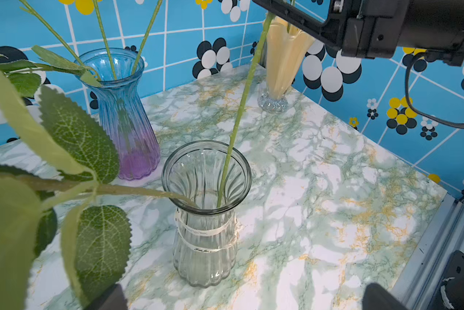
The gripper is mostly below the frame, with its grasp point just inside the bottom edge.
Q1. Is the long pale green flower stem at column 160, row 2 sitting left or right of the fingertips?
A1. left

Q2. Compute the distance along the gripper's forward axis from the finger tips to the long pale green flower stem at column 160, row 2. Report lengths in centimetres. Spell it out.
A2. thirty-seven centimetres

